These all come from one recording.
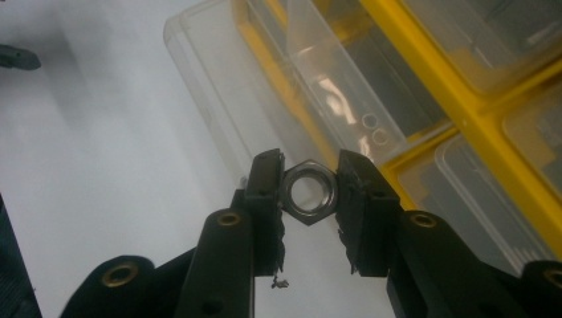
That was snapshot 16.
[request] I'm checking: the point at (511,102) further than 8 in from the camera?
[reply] no
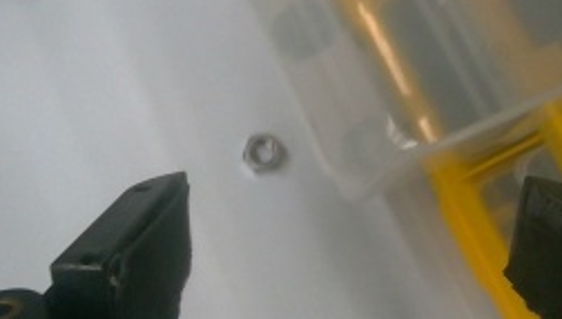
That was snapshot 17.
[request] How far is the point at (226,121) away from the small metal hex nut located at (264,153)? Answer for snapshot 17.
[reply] around 1.2 in
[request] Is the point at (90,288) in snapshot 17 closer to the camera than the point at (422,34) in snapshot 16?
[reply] yes
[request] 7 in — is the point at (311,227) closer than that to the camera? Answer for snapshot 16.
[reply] no
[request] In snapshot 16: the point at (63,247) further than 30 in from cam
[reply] no
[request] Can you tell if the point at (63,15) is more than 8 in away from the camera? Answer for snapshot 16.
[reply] yes
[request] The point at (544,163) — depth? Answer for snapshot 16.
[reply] around 4.3 in
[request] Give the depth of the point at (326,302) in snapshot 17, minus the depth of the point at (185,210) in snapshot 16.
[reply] -1.9 in
